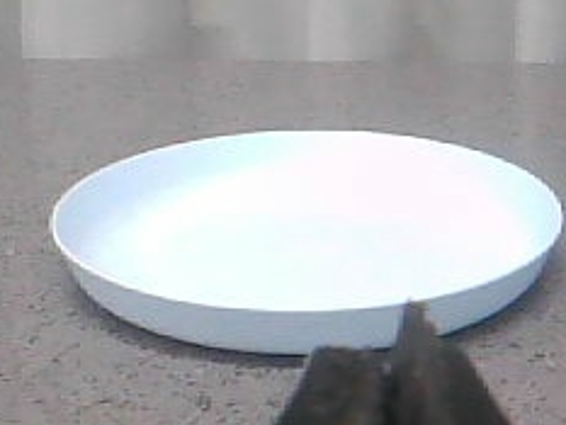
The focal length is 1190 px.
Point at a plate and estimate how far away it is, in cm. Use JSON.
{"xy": [280, 244], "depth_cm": 45.9}
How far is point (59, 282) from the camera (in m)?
0.423
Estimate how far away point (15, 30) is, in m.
0.756
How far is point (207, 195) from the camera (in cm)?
49.7
